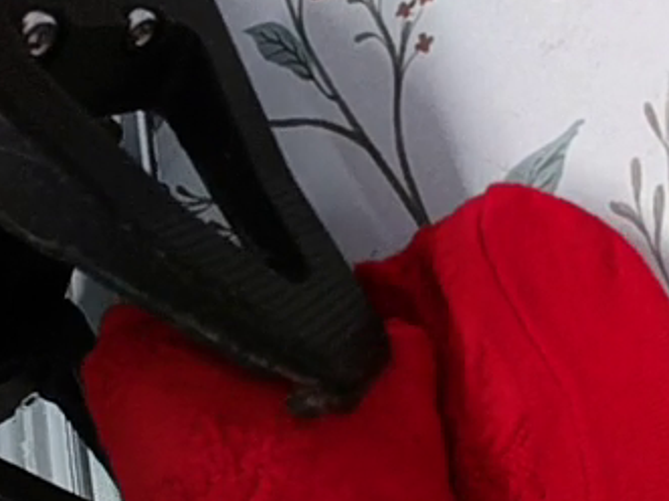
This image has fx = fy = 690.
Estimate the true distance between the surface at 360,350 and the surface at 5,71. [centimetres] The distance is about 5.6cm.
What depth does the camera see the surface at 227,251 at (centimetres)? Somewhere near 8.2cm.
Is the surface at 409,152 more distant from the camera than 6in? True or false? False
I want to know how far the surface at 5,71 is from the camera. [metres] Somewhere near 0.072m.
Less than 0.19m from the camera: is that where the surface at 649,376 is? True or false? True
